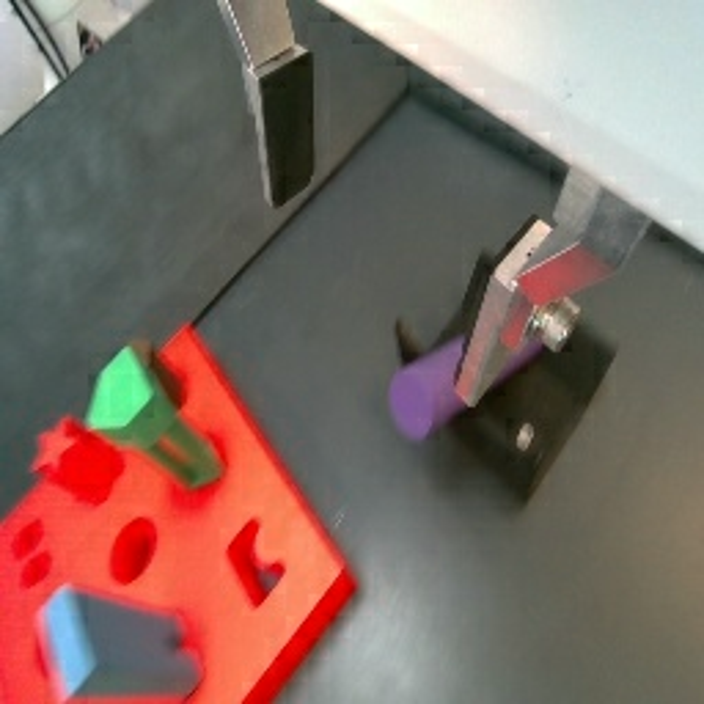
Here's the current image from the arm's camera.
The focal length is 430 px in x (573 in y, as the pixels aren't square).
How far is point [196, 276] from me, looking through this camera (millimetres)? Just the number.
Answer:
458
Tell me the distance from the viewpoint to point [166, 92]. Give it in millimetres. Just the number.
Answer:
434
Which one is closer up, point [169, 166] or point [70, 620]?
Answer:
point [70, 620]
In this image, which is closer: point [380, 127] or point [196, 463]?
Answer:
point [196, 463]
Is point [402, 155] more than 1000 millimetres from where the picture was taken? Return a boolean.
Answer:
false
